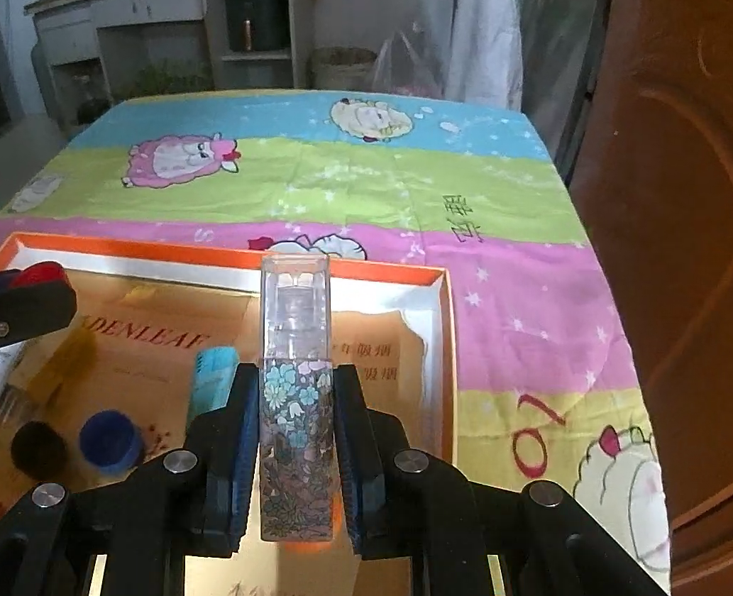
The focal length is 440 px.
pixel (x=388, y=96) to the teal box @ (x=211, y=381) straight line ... 41.2 centimeters.
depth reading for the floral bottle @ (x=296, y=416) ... 10.6 centimeters.
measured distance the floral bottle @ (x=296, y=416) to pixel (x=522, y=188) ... 32.4 centimeters.
